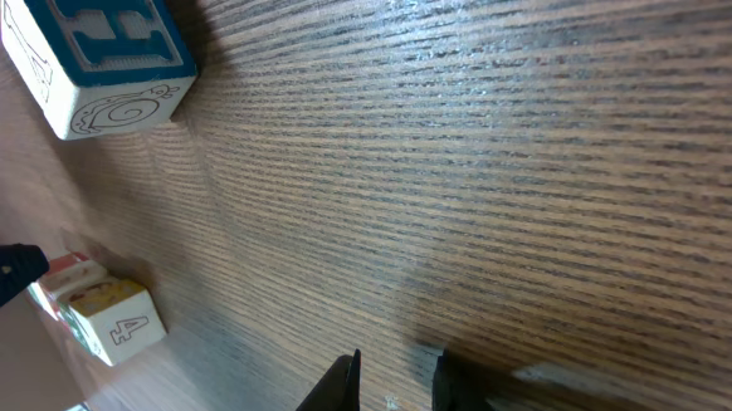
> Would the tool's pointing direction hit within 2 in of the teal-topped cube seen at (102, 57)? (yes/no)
no
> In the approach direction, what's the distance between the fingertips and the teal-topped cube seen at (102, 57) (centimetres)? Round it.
3 cm
